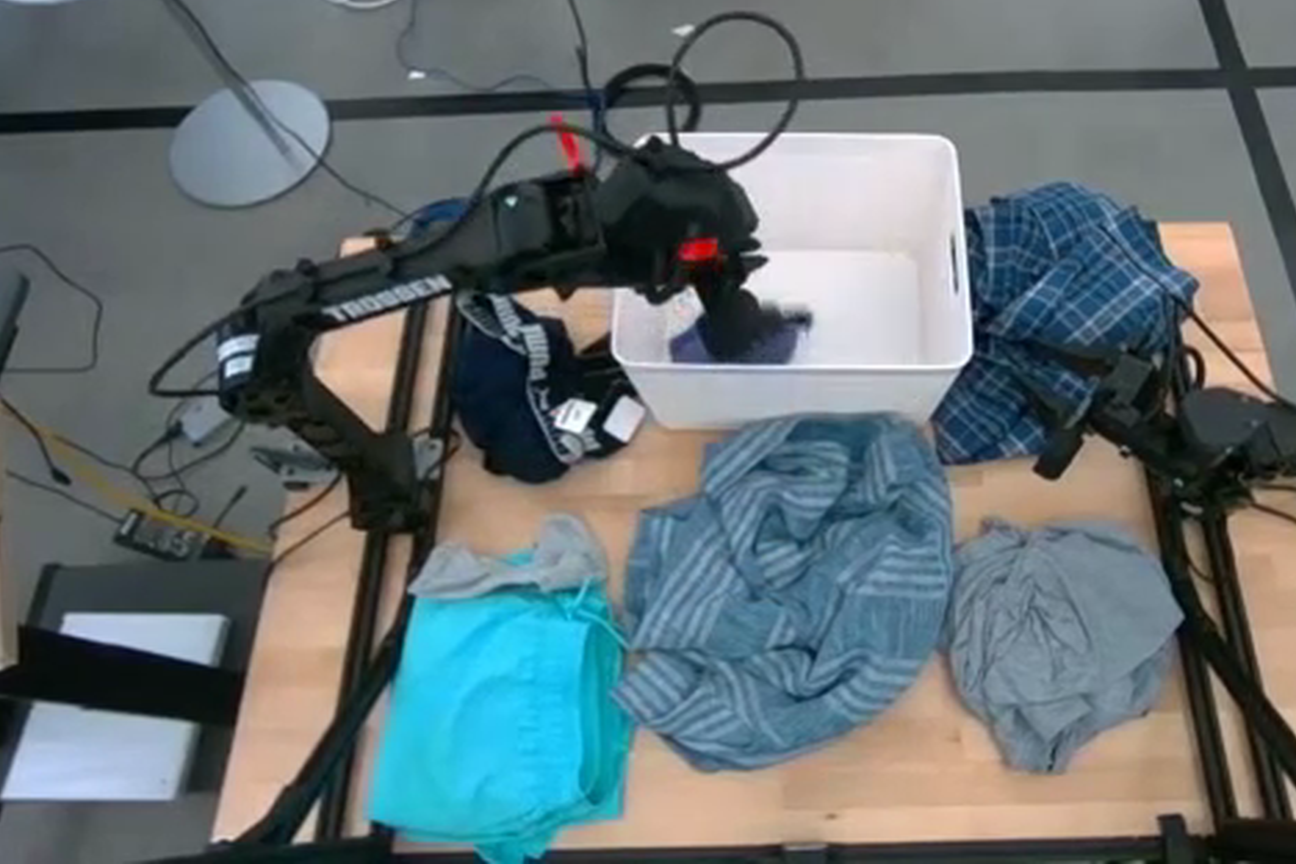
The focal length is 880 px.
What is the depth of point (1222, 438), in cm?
77.7
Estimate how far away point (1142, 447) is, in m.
0.868
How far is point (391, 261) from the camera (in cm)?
63.9
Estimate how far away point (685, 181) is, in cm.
64.3
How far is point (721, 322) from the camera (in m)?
0.744
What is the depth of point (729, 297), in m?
0.738
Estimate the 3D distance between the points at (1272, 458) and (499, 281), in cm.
72.3
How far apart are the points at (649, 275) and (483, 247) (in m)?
0.135
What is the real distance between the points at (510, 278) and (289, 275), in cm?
16.3
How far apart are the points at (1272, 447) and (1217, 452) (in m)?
0.099
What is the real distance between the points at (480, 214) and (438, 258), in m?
0.044
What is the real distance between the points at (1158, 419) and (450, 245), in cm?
66.6
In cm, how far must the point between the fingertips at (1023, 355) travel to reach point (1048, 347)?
2.8
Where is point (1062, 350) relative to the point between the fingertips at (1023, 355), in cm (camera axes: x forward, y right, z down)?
-1.0, 3.8, -0.6
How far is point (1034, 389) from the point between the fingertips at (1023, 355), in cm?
4.4
